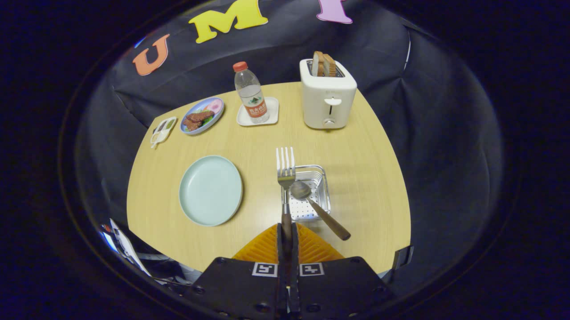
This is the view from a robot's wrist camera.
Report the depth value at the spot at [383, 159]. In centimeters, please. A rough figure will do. 33 cm
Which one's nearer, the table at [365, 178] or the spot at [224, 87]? the table at [365, 178]
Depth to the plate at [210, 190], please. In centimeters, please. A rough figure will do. 33 cm
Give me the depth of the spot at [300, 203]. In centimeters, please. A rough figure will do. 30 cm
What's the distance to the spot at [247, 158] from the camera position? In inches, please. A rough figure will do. 15 in
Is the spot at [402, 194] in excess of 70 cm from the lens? no
